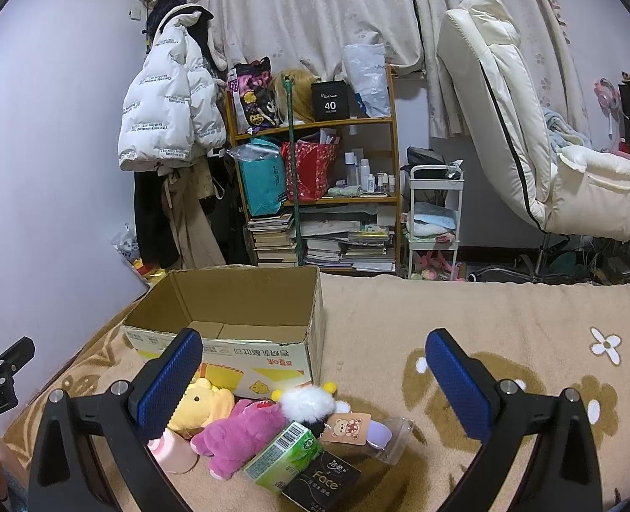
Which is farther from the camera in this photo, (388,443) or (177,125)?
(177,125)

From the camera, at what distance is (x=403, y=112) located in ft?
3.59

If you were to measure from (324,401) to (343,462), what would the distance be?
0.232 feet

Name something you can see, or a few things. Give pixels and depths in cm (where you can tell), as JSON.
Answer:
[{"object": "green tissue pack", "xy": [282, 454], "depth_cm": 18.9}, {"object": "bear tag", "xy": [350, 429], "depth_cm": 24.0}, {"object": "black tissue pack", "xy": [322, 485]}, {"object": "magenta plush", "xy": [241, 437], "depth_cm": 21.5}, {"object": "white fluffy plush", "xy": [309, 403], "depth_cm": 24.4}, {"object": "yellow bear", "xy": [203, 403], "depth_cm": 25.0}]

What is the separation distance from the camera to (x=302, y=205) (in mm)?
1154

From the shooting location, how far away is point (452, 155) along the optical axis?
43.83 inches

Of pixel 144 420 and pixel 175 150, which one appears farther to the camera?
pixel 175 150

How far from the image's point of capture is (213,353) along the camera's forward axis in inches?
10.04

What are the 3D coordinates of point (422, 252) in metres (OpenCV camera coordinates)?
(0.510, -0.014, 1.188)

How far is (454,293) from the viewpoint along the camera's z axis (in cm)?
45.0

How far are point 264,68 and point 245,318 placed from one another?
101.6cm

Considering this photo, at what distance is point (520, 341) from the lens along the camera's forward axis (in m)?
0.30

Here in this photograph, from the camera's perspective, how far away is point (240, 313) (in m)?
0.41

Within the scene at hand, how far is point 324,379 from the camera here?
322 mm

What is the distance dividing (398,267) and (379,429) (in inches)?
38.55

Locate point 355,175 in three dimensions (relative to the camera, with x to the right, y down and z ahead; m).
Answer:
(0.178, -0.351, 1.121)

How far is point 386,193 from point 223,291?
87.1cm
